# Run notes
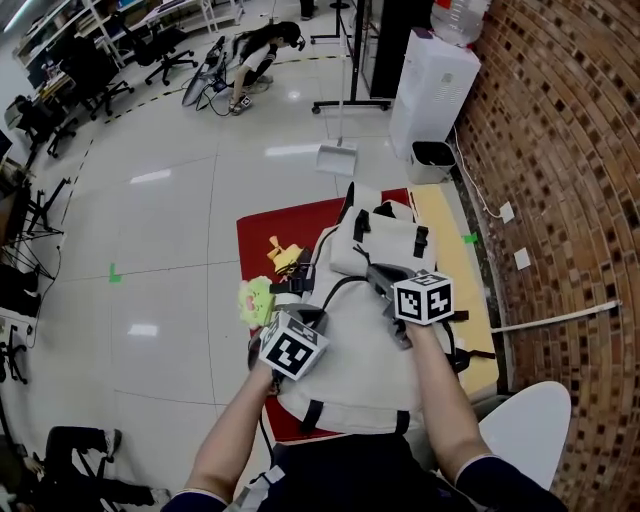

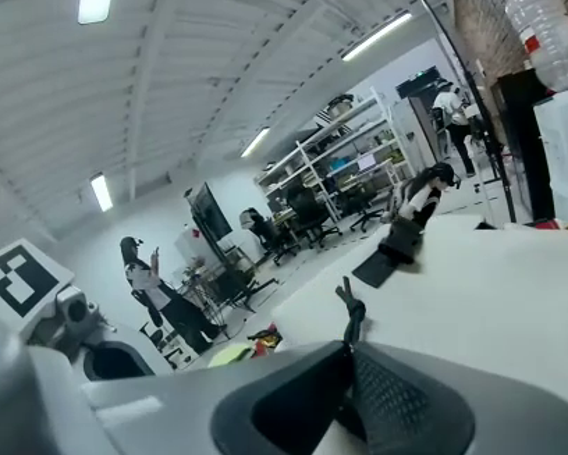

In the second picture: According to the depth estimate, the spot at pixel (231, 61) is 2.5m from the camera.
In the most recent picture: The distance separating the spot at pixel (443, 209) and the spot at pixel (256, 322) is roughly 2.6m.
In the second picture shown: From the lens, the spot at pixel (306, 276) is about 2.8m away.
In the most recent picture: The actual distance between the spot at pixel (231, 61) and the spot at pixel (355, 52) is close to 1.7m.
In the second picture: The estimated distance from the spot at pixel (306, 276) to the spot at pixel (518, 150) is 2.6m.
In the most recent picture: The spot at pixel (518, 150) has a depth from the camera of 0.8m.
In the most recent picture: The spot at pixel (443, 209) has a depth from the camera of 2.0m.
